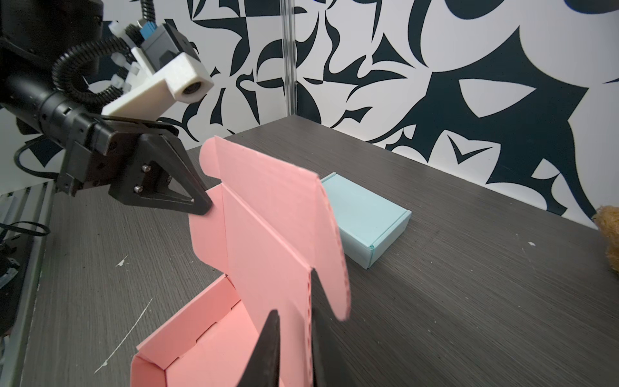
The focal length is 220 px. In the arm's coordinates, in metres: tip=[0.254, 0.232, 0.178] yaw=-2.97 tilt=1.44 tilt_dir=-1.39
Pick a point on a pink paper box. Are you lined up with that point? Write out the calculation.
Pink paper box: at (267, 233)
Where the gripper would land if lowered vertically: (293, 327)
Offset right in the picture ≈ -0.014 m
Offset up in the picture ≈ 0.041 m
Picture right, in the arm's axes = (cos(yaw), sin(yaw)) = (cos(-2.97), sin(-2.97)) = (-0.985, -0.171)
Picture up, in the arm's axes = (-sin(yaw), cos(yaw)) = (0.171, -0.985)
Move = offset right * picture right + offset up * picture up = -0.014 * (-0.985, -0.171) + 0.041 * (0.171, -0.985) = (0.021, -0.038) m
Goal = tip + move = (0.254, 0.232) + (0.021, -0.038) = (0.275, 0.194) m
Distance to move = sqrt(0.021^2 + (-0.038)^2) = 0.043 m
Lined up (within 0.02 m)? 0.043 >= 0.02, so no
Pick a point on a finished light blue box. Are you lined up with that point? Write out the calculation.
Finished light blue box: at (372, 221)
Where the gripper would land if lowered vertically: (293, 327)
Offset right in the picture ≈ 0.112 m
Offset up in the picture ≈ 0.193 m
Picture right, in the arm's axes = (cos(yaw), sin(yaw)) = (cos(-2.97), sin(-2.97)) = (-0.985, -0.171)
Picture up, in the arm's axes = (-sin(yaw), cos(yaw)) = (0.171, -0.985)
Move = offset right * picture right + offset up * picture up = 0.112 * (-0.985, -0.171) + 0.193 * (0.171, -0.985) = (-0.077, -0.209) m
Goal = tip + move = (0.254, 0.232) + (-0.077, -0.209) = (0.177, 0.023) m
Distance to move = sqrt((-0.077)^2 + (-0.209)^2) = 0.223 m
Lined up (within 0.02 m)? 0.223 >= 0.02, so no
